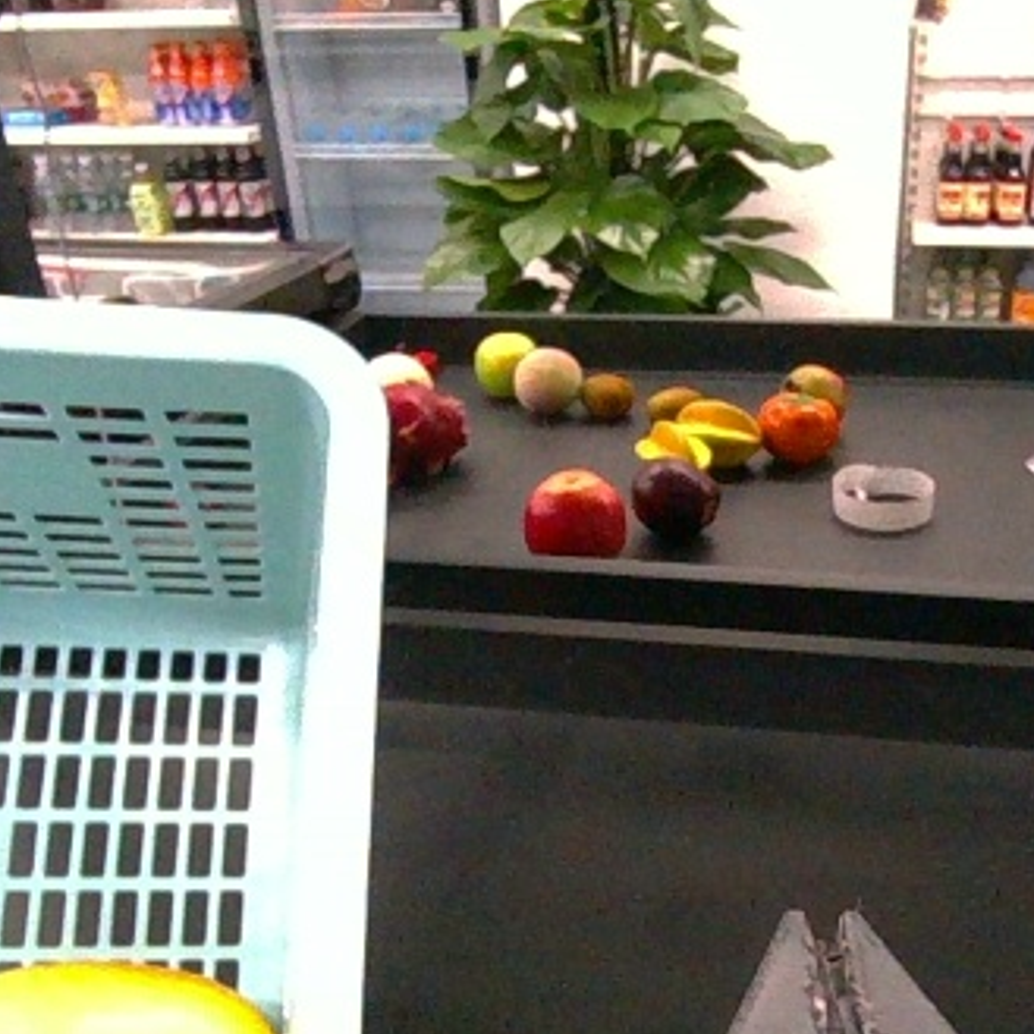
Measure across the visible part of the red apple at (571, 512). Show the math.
True size ~ 8.5 cm
Edges: (526, 512), (623, 512)
Apparent size = 623 - 526 = 97 px
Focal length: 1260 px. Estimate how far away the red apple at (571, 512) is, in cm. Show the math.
Distance = focal length * true size / apparent size = 1260 * 8.5 / 97 = 110.4 cm
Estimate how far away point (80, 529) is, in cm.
44.6
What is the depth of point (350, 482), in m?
0.359
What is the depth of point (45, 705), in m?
0.510
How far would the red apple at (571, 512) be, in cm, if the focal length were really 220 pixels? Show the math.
Distance = focal length * true size / apparent size = 220 * 8.5 / 97 = 19.3 cm
